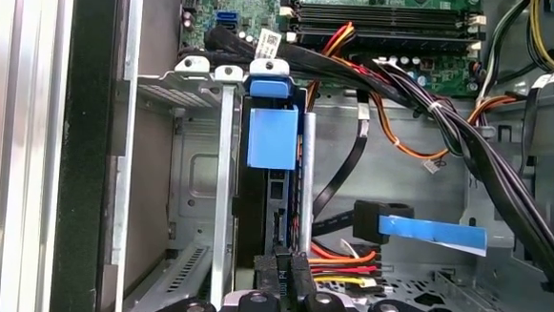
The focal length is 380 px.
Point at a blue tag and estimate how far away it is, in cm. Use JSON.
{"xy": [389, 226], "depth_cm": 13.4}
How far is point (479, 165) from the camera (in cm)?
21.6
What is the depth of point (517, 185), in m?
0.21
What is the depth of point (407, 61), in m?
0.29
